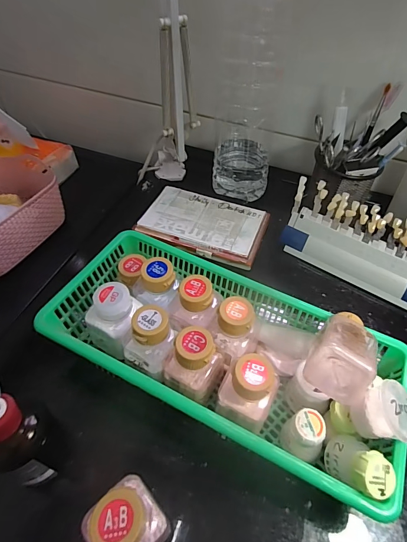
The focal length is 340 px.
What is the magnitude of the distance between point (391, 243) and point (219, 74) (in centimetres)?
29.0

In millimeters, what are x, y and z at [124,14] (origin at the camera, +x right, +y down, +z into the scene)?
(-190, -625, 789)

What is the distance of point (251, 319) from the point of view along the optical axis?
28.1 centimetres

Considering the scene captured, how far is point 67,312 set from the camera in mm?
326

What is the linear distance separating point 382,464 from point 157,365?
0.580 ft

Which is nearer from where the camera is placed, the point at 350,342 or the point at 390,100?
the point at 350,342

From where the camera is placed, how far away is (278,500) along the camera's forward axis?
0.883 feet

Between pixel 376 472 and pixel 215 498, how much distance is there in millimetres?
121

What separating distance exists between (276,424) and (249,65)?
1.268 ft

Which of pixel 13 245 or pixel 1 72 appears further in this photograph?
pixel 1 72

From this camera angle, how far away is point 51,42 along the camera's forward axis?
737mm

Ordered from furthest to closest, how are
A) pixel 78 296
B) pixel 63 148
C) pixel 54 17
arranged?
pixel 54 17 > pixel 63 148 > pixel 78 296

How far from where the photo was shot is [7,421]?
0.712 feet

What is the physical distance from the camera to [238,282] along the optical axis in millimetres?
331

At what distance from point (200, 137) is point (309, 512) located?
21.72 inches

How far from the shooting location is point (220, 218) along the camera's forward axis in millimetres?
434

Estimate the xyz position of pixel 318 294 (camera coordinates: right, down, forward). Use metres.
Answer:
(0.135, 0.026, 0.387)

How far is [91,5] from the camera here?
29.26 inches

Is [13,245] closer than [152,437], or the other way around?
[152,437]

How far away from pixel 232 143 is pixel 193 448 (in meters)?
0.411

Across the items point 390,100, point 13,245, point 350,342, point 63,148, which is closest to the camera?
point 350,342

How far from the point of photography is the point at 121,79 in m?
0.879

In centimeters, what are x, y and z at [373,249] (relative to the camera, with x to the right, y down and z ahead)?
(19.7, -2.6, 37.7)
